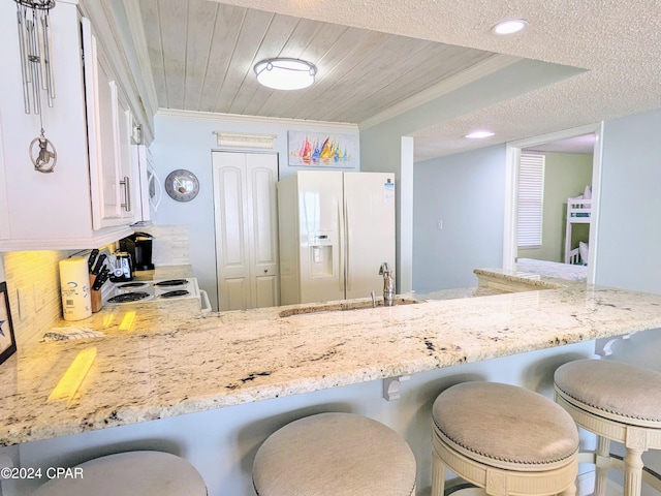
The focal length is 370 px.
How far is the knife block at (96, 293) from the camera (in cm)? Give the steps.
Edges: (94, 274), (97, 313)
True size ≈ 17.3 cm
Apparent size = sqrt((97 - 94)^2 + (313 - 274)^2) = 39 px
Depth = focal length * true size / apparent size = 370 * 17.3 / 39 = 164.1 cm
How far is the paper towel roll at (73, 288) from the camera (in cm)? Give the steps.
Edges: (72, 256), (78, 320)
True size ≈ 25.5 cm
Apparent size = sqrt((78 - 72)^2 + (320 - 256)^2) = 64 px
Depth = focal length * true size / apparent size = 370 * 25.5 / 64 = 147.4 cm
